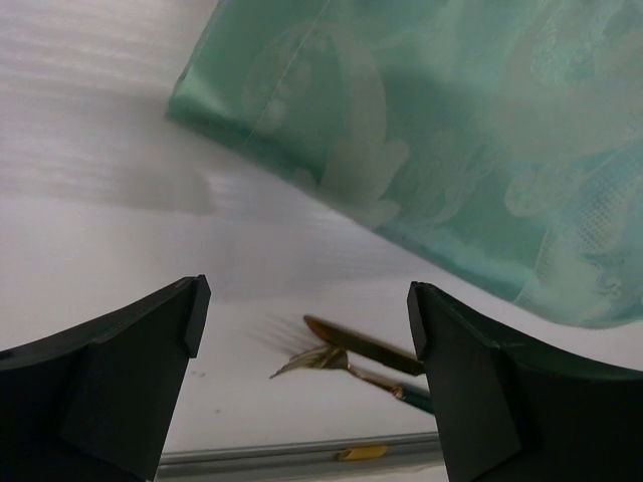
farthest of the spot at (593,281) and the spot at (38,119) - the spot at (593,281)
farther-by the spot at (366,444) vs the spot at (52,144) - 182 millimetres
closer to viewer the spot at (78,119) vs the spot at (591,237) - the spot at (78,119)
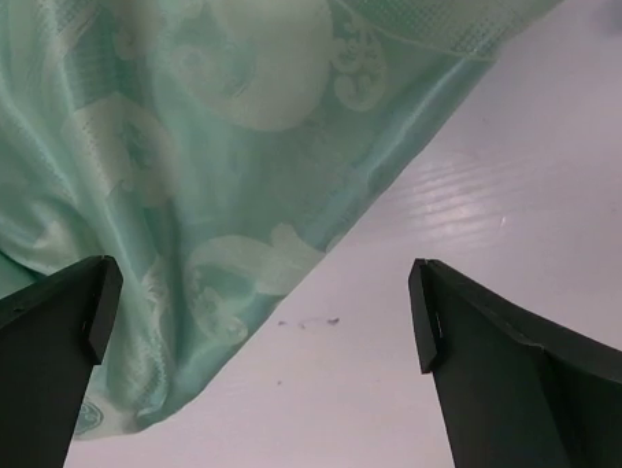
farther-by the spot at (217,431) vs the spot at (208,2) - 98 millimetres
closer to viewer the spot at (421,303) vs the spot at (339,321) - the spot at (421,303)
